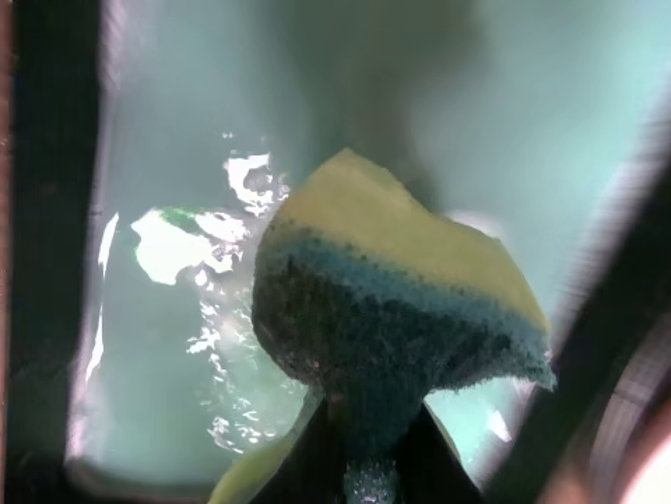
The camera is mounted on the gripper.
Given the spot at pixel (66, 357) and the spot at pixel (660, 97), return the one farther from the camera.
That would be the spot at pixel (66, 357).
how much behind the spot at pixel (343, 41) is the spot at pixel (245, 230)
The spot at pixel (245, 230) is 2 cm farther back.
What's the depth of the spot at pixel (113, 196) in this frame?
I'd say 15 cm.
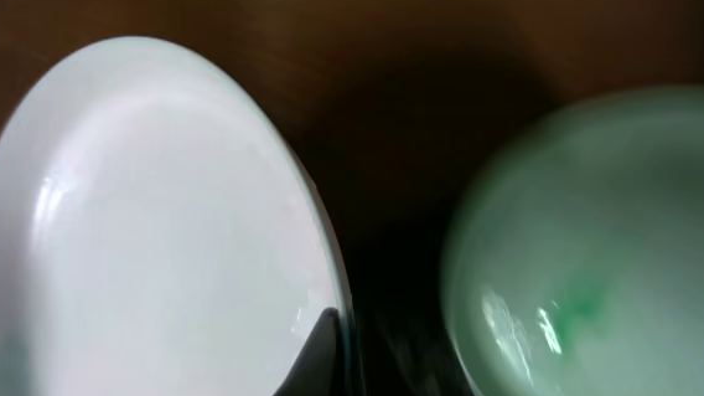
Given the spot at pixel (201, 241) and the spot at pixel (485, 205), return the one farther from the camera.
That would be the spot at pixel (485, 205).
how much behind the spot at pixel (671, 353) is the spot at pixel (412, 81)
The spot at pixel (412, 81) is 8 cm farther back.
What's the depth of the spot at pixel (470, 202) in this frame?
I'd say 24 cm.
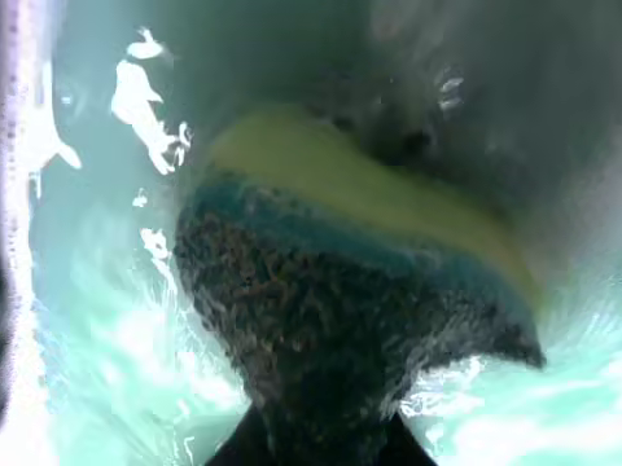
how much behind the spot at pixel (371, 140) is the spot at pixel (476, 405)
The spot at pixel (476, 405) is 3 cm farther back.
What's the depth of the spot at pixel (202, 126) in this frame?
I'd say 7 cm.
